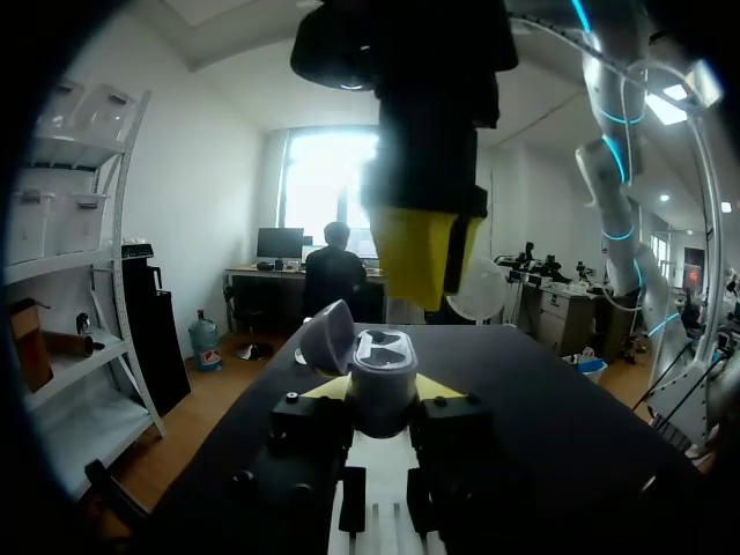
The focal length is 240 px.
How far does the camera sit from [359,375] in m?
0.087

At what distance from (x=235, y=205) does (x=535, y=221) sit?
355.6cm

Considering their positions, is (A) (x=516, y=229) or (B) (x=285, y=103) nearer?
(B) (x=285, y=103)

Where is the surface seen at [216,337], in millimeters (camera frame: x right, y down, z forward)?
(-1296, 426, 1570)

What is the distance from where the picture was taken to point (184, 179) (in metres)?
1.365

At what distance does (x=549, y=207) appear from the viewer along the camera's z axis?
2.469m

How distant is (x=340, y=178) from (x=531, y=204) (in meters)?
2.410

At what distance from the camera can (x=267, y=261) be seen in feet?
8.347

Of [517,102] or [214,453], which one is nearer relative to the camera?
[214,453]

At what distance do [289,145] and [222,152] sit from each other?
106.3cm

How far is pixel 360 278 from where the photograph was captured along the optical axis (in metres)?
1.822

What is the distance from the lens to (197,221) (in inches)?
64.46

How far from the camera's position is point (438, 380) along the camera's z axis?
1.348 feet

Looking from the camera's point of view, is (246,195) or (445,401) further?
(246,195)

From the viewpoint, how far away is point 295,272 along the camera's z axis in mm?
2100

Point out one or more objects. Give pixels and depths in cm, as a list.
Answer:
- light grey earbud case [382, 368]: 8.7 cm

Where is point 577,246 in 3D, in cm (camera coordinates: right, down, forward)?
(256.6, -47.3, 239.4)

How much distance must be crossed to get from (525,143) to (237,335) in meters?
4.235
